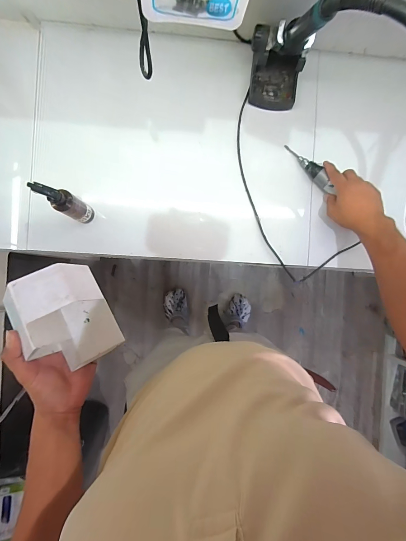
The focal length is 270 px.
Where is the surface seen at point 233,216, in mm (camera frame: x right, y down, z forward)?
(68, -119, 592)

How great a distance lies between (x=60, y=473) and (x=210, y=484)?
0.277m

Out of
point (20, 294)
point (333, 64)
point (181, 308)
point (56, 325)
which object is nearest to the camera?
point (20, 294)

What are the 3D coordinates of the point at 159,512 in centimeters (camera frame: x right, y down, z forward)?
(-2.8, 15.4, 17.1)

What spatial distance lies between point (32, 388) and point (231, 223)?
17.55 inches

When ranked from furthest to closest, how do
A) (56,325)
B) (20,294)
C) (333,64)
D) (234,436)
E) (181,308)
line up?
(181,308) > (333,64) > (56,325) > (20,294) > (234,436)

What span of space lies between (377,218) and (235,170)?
0.291 m

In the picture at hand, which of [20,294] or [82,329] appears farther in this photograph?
[82,329]

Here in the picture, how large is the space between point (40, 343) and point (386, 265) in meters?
0.502

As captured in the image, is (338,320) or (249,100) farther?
(338,320)

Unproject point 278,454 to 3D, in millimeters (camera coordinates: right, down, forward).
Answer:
(53, 130, 189)

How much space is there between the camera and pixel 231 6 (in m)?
0.202

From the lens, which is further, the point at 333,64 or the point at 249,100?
the point at 333,64

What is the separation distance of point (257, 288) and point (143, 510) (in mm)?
1232

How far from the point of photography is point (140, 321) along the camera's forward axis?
1382mm

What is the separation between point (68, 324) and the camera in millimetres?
356

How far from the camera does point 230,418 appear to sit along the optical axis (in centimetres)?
24.2

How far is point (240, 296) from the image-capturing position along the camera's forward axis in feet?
4.415

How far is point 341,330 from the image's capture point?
1415 millimetres

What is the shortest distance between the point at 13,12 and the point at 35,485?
32.34 inches

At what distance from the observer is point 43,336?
1.050 feet

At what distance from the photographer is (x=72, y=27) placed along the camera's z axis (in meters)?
0.556

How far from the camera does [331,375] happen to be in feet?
4.639
